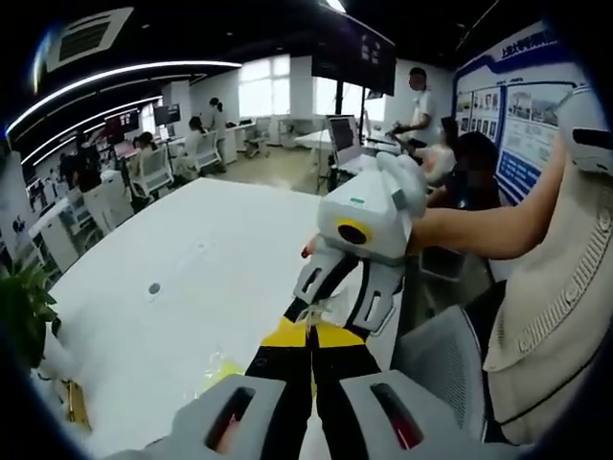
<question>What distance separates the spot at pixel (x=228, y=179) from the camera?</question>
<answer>about 3271 millimeters</answer>
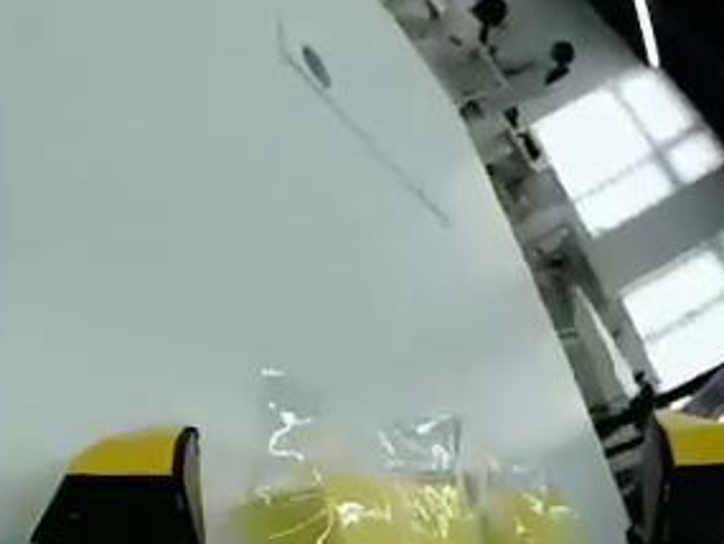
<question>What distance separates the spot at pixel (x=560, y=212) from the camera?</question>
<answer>about 5034 millimeters</answer>
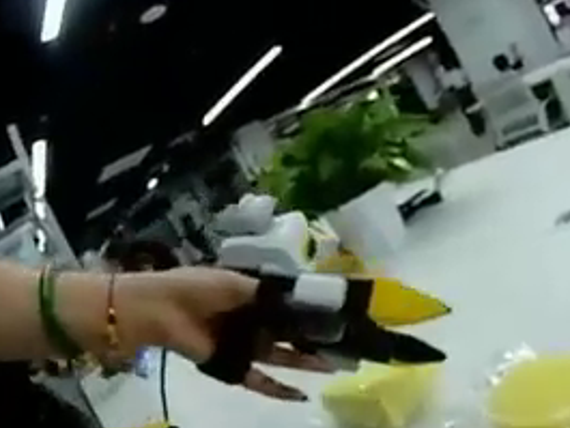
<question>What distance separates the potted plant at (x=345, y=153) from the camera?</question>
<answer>about 880 millimeters</answer>
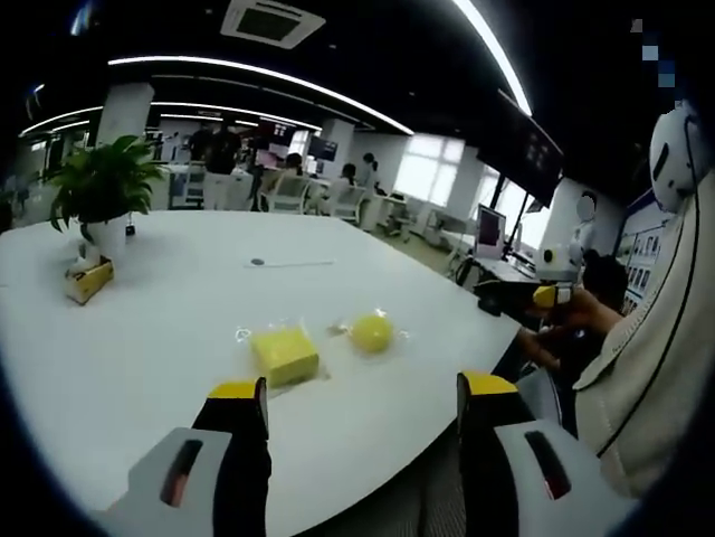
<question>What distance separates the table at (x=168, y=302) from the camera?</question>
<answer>about 352 millimeters</answer>
